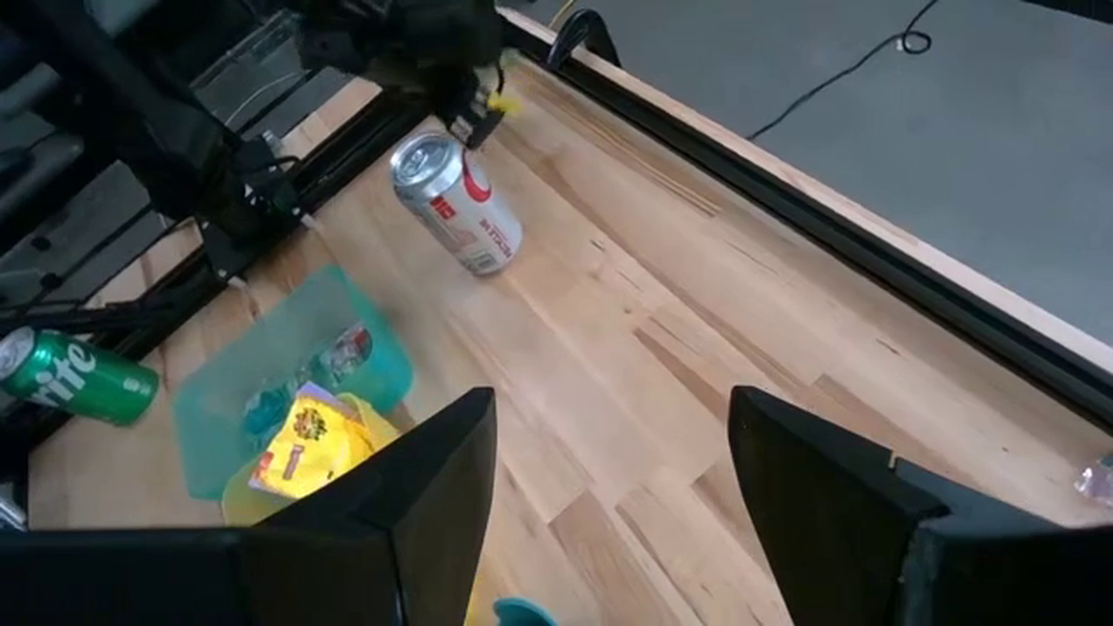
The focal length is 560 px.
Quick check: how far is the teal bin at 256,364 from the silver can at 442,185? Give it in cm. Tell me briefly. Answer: distance from the teal bin at 256,364 to the silver can at 442,185 is roughly 25.6 centimeters
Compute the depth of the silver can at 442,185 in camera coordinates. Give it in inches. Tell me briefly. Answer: From the viewpoint of this photo, the silver can at 442,185 is 16.4 inches away.
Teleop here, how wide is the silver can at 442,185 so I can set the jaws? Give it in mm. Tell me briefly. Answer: A grasp on the silver can at 442,185 requires a jaw opening of about 60 millimeters.
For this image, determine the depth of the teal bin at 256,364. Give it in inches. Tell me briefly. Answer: The distance from the camera to the teal bin at 256,364 is 20.1 inches.
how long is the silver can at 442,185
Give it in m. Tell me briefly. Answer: Taking its longest dimension, the silver can at 442,185 measures about 0.129 meters.
